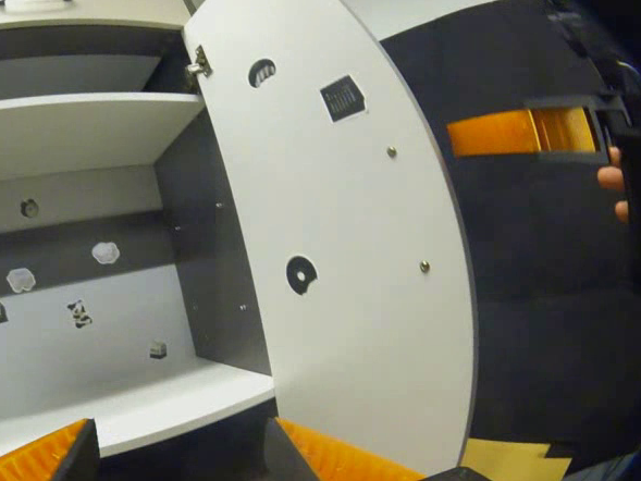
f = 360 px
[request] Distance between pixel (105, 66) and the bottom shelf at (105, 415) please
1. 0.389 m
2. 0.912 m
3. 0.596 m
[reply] 3. 0.596 m
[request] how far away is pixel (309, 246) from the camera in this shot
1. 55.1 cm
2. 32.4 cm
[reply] 2. 32.4 cm
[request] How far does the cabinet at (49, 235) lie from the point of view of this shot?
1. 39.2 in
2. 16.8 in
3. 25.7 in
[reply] 2. 16.8 in
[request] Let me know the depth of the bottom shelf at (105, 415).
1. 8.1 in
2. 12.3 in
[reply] 2. 12.3 in
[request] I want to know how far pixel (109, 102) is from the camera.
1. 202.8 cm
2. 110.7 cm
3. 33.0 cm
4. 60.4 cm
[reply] 3. 33.0 cm
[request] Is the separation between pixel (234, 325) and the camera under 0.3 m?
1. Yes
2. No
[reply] 2. No
